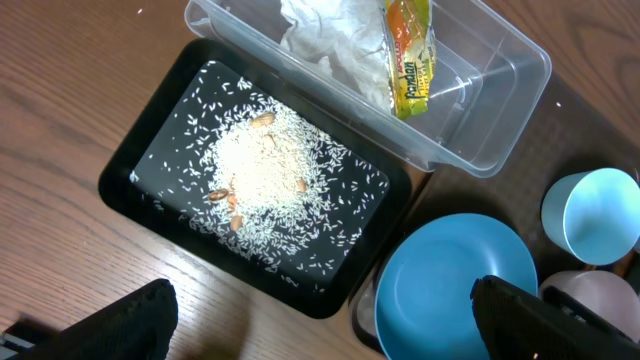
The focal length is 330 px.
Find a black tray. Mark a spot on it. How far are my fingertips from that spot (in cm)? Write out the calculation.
Where the fingertips would meet: at (319, 295), depth ≈ 9.5 cm
Black tray: at (127, 199), depth ≈ 33.6 cm
Forward = object depth - fingertip depth = 33.6 - 9.5 = 24.1 cm
Right of the fingertips ≈ -20.3 cm
Down from the fingertips ≈ -1.4 cm
Distance = √(forward² + right² + down²) = √(24.1² + (-20.3)² + (-1.4)²) = 31.5 cm
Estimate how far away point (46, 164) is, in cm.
32.3
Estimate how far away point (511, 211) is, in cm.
42.1
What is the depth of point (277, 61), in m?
0.303
